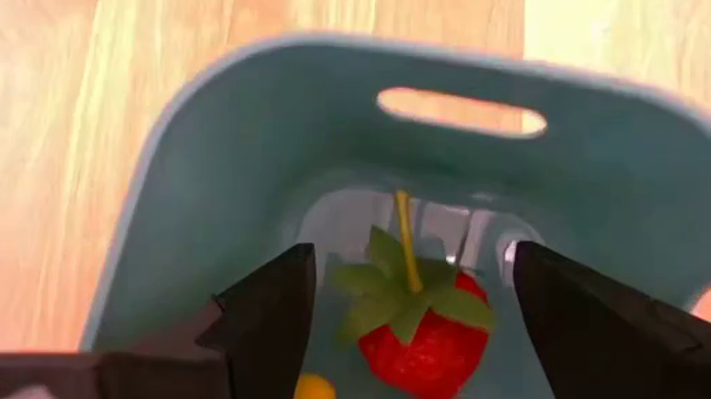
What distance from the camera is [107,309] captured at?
0.247 feet

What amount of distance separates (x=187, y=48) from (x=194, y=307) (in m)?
0.09

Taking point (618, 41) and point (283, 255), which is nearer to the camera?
point (283, 255)

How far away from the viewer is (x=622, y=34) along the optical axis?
0.13 m

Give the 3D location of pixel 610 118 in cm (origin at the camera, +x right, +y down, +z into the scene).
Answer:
(4.6, -1.5, 7.7)

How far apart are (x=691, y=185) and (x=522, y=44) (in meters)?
0.07

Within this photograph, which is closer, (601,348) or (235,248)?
(601,348)

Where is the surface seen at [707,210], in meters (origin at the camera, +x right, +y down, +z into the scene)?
(0.063, 0.002, 0.077)

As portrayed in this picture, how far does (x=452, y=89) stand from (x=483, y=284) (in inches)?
2.50

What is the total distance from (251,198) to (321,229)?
2.6 centimetres

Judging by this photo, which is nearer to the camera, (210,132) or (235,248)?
(210,132)

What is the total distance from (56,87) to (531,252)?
0.498ft

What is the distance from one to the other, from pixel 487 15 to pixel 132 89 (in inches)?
4.56

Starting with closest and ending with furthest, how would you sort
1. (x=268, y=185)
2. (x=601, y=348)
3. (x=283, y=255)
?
(x=601, y=348)
(x=283, y=255)
(x=268, y=185)

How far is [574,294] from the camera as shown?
0.08 metres

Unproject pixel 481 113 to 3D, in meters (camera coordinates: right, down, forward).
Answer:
(0.038, -0.026, 0.133)

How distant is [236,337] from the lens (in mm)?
62

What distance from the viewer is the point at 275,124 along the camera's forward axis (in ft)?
0.33

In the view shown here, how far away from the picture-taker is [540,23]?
135 millimetres

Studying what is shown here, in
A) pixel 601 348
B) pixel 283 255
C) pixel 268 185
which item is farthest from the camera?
pixel 268 185

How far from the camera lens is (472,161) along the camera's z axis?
11.3 centimetres

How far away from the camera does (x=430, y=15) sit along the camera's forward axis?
139mm

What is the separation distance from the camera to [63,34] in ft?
0.49
